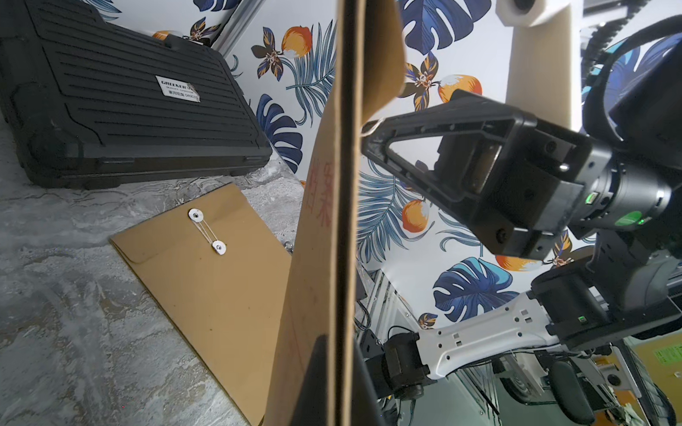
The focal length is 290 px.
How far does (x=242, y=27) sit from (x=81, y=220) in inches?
24.39

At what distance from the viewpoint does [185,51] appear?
21.42 inches

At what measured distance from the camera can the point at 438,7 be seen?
0.589m

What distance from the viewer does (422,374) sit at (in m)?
0.496

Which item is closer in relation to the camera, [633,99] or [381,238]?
[633,99]

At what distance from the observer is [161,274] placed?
15.68 inches

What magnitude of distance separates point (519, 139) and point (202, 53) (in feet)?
2.107

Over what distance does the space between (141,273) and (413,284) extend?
0.668 metres

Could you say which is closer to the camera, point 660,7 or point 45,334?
point 45,334

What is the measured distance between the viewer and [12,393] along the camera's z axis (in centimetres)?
26.3

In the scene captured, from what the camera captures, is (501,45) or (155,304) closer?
(155,304)

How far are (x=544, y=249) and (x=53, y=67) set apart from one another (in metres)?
0.529

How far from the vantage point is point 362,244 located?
86.0cm

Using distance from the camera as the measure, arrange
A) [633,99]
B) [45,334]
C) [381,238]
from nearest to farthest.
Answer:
[633,99] < [45,334] < [381,238]

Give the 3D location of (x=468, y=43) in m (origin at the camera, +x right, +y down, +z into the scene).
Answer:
(0.272, -0.339, 0.593)

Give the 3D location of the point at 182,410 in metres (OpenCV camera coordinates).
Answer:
(-0.183, 0.211, 0.350)

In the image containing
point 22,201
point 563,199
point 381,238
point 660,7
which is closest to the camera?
point 563,199

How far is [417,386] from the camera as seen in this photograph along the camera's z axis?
510 mm

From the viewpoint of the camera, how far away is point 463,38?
23.35 inches

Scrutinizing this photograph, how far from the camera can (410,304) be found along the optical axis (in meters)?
0.872

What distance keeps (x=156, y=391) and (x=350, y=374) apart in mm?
375

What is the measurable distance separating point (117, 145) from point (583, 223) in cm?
47.0

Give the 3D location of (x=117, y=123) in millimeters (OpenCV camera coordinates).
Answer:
(-291, -110, 367)
